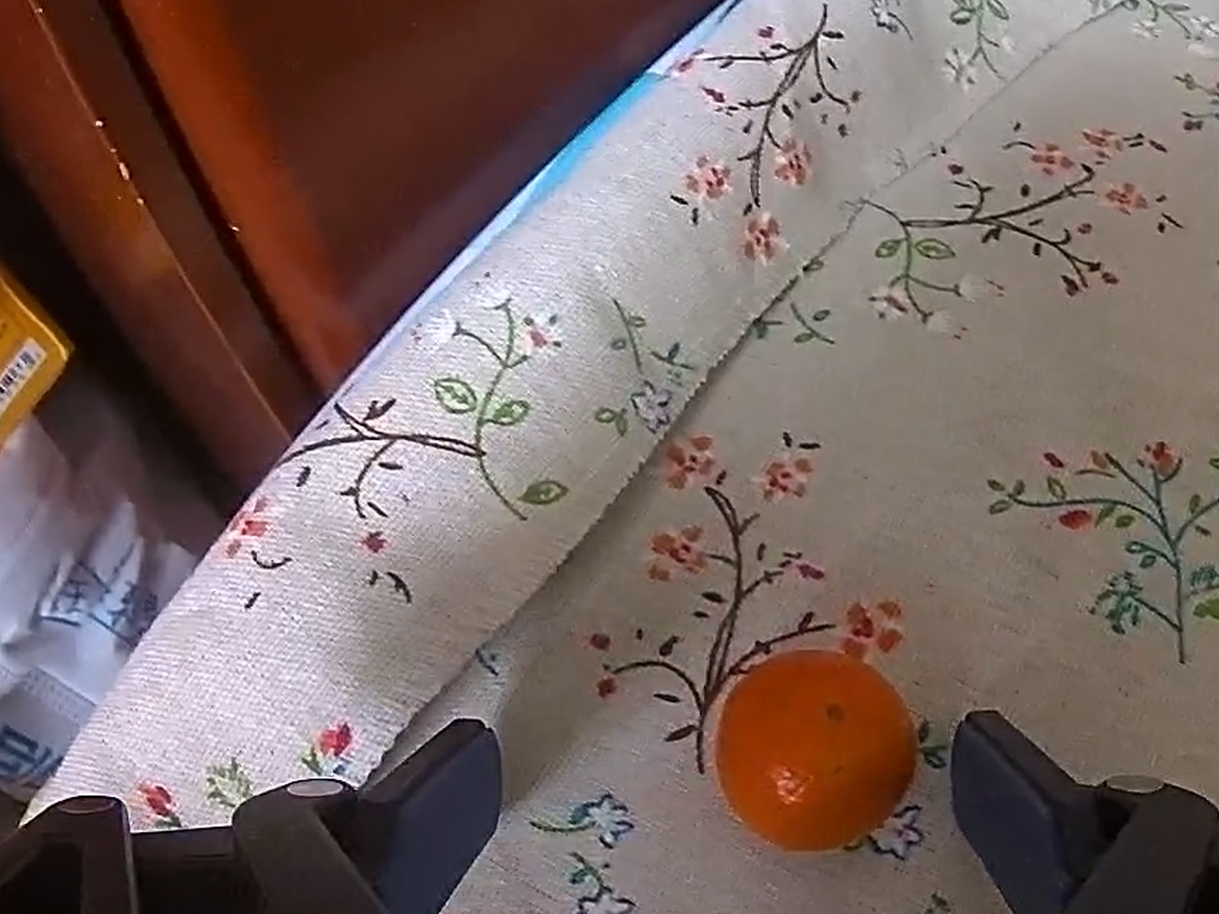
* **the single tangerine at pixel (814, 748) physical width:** 0.031 m
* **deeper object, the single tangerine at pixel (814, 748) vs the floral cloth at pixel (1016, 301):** The floral cloth
